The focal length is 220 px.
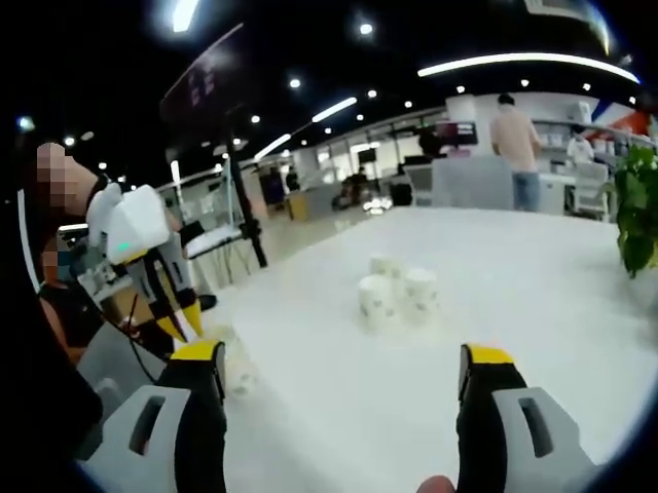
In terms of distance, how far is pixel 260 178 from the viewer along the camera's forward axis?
5.155 metres

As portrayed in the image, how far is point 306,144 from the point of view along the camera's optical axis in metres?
5.219

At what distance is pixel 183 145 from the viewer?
24.81 inches

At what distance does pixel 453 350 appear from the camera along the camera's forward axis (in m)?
0.253

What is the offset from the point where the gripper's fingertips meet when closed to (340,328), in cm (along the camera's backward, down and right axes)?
(-23.8, 8.0, -0.9)

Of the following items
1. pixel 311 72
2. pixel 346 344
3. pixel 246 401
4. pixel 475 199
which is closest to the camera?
pixel 246 401

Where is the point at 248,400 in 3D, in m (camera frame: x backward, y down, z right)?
(-0.236, 0.210, -0.128)

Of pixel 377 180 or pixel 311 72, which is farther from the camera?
pixel 377 180

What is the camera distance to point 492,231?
23.74 inches

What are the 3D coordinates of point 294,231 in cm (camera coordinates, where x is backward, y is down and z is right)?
(-484.2, -43.5, -100.5)

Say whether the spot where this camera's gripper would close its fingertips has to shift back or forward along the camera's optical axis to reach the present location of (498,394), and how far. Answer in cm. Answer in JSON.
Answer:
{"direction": "back", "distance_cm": 7.6}

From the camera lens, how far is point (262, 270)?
28.15 inches

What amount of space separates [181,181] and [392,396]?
6.387 m

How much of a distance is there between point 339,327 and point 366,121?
19.678 ft

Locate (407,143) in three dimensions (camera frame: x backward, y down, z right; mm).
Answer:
(-4965, -2777, 1758)

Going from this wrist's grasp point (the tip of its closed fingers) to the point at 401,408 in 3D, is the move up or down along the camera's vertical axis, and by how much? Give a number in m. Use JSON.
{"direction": "down", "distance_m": 0.124}

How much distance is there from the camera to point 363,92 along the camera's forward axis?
149.16 inches

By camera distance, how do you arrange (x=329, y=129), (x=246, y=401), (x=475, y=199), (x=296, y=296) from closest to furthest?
(x=246, y=401) < (x=296, y=296) < (x=475, y=199) < (x=329, y=129)

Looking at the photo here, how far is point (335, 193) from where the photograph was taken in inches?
207.28

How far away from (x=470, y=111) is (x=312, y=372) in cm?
548.0

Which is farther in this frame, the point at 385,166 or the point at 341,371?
the point at 385,166

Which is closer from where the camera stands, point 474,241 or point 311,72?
point 474,241

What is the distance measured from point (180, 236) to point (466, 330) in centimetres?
40.4

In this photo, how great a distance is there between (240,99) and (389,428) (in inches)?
31.05

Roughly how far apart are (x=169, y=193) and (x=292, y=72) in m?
4.398

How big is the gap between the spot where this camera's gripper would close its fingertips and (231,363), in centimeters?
16.9

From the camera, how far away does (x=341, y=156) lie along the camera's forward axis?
5.397 metres
